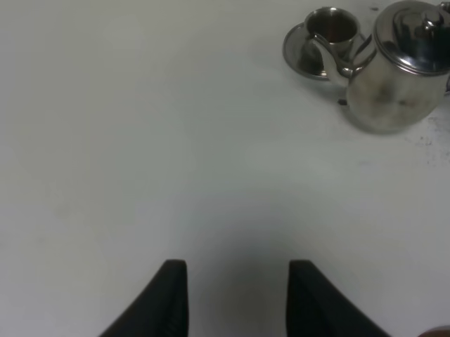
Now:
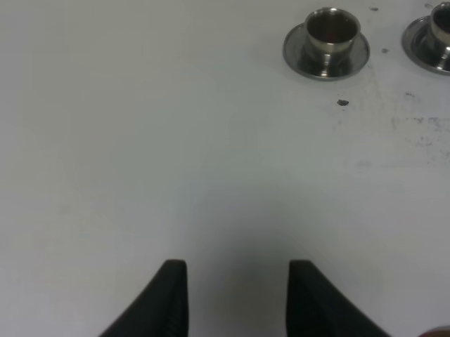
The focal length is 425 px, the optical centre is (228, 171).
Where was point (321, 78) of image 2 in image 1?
[321, 78]
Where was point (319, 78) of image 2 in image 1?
[319, 77]
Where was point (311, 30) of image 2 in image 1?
[311, 30]
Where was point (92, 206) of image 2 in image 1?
[92, 207]
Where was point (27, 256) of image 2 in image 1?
[28, 258]
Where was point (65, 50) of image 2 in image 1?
[64, 50]
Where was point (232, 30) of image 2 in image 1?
[231, 30]
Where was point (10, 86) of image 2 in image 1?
[9, 86]
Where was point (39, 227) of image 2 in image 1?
[39, 228]
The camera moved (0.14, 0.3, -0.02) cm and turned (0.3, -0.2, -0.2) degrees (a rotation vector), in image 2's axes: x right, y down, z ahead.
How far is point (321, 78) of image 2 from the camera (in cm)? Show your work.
Match in image 1: (321, 78)
Lens distortion: small
Corrected for the turn = (321, 78) rotated by (-0.3, 0.2, 0.2) degrees = (323, 81)
Parallax in y = 81 - 78 = 3 px, too small to triangulate
Depth by eye ≈ 49.6 cm
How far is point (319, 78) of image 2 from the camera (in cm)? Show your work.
Match in image 1: (319, 77)
Lens distortion: small
Corrected for the turn = (319, 77) rotated by (-0.3, 0.2, 0.2) degrees = (321, 80)
Parallax in x = 321 - 319 = 2 px, too small to triangulate
Depth by eye ≈ 49.5 cm
